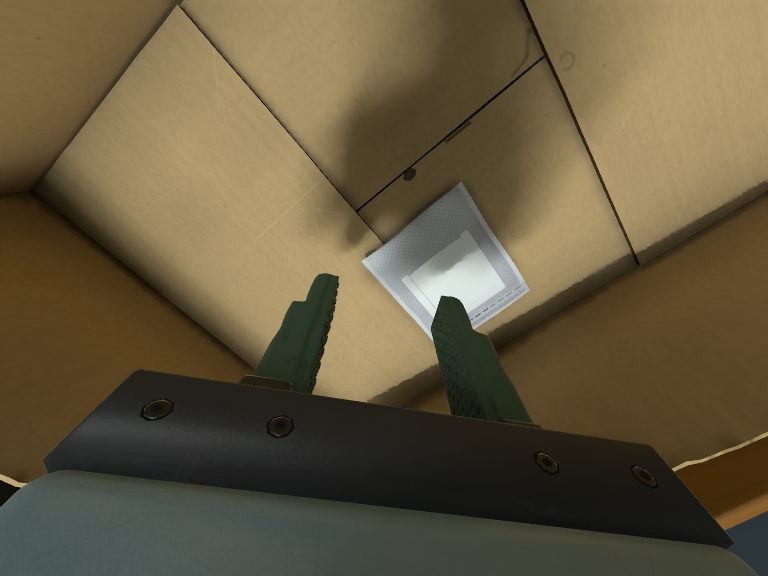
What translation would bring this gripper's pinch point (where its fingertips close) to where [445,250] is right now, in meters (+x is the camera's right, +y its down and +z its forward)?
(0.036, -0.030, 0.039)

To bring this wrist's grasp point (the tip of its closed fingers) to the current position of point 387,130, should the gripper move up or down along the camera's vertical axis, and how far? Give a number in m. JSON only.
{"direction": "up", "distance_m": 0.092}

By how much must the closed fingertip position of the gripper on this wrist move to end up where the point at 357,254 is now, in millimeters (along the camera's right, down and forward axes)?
(-18, -28, 43)

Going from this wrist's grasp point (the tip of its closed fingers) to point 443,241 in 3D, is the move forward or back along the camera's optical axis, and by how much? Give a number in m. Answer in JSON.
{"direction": "forward", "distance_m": 0.037}

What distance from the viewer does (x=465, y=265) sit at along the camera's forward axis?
19.7 centimetres

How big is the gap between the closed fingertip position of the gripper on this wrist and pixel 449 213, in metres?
0.070

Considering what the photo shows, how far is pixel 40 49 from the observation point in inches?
4.67

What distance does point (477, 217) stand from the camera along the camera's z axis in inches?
7.41

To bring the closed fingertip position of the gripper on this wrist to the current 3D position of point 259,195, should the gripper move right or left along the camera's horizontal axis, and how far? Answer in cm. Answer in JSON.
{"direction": "left", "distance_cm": 7.2}

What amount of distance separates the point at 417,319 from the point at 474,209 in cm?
7.9

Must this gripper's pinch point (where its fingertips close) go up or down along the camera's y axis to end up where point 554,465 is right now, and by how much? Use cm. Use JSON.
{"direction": "down", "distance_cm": 2.6}

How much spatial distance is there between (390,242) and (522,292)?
9.8 cm

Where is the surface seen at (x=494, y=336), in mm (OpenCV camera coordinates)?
(81, 36, 230)

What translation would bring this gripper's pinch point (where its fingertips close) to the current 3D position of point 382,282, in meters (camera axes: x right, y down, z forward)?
(-0.002, -0.011, 0.047)

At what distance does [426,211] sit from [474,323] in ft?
0.287

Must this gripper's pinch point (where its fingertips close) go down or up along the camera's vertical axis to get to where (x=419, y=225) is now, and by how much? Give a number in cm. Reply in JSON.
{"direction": "up", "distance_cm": 4.4}

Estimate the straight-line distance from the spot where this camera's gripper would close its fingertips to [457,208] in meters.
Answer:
0.074

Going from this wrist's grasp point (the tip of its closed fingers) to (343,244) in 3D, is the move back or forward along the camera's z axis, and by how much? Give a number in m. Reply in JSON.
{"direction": "forward", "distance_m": 0.040}

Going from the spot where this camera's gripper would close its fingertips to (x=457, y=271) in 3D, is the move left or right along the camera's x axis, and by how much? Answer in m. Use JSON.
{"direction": "right", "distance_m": 0.045}

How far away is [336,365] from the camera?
0.233 metres
